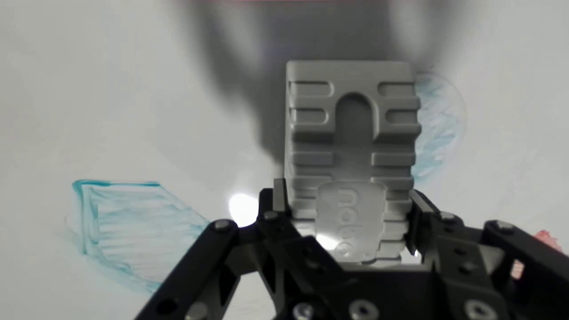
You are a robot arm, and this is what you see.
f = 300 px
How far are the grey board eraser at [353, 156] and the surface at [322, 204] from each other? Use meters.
0.026
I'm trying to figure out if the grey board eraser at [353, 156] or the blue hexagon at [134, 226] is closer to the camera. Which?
grey board eraser
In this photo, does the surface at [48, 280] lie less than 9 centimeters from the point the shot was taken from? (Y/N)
N
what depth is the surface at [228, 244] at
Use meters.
0.107
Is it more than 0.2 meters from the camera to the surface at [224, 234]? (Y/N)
N
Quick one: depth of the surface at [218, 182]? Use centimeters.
19.1
